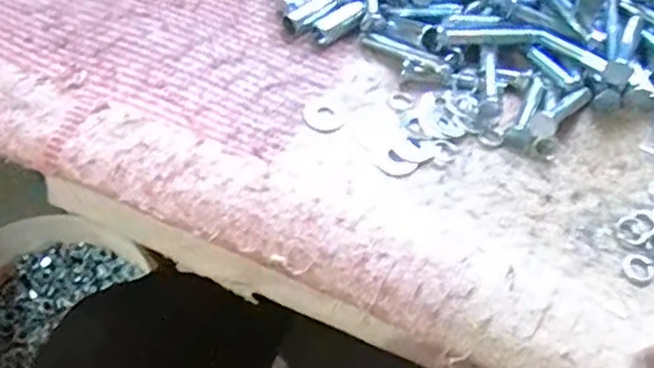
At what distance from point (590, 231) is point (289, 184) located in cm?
14.6

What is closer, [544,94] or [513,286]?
[513,286]

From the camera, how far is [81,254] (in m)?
0.657

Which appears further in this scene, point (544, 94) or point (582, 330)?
point (544, 94)

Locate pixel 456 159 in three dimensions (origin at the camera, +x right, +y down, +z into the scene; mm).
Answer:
(66, -12, 317)

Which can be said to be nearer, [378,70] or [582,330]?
[582,330]

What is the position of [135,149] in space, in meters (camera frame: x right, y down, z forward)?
(-0.091, -0.016, 0.298)

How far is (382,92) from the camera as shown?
13.36 inches

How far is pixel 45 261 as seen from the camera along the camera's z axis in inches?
25.43

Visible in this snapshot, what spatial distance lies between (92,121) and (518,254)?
0.212 m

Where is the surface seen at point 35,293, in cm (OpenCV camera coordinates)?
(-30.2, 11.4, 65.0)

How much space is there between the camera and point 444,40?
333 mm

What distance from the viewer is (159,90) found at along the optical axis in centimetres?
32.0

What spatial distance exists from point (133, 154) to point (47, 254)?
0.412 metres

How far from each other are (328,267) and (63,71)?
0.568 ft

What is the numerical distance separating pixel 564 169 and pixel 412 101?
84 mm

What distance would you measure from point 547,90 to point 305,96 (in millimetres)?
130

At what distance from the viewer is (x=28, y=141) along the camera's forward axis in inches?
11.98

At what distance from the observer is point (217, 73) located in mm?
333

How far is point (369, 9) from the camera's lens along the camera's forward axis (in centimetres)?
35.5

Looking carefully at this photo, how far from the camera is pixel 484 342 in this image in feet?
0.873

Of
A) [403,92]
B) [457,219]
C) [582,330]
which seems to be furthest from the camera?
[403,92]

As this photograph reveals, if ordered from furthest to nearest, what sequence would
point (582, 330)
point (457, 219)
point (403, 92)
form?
point (403, 92) → point (457, 219) → point (582, 330)
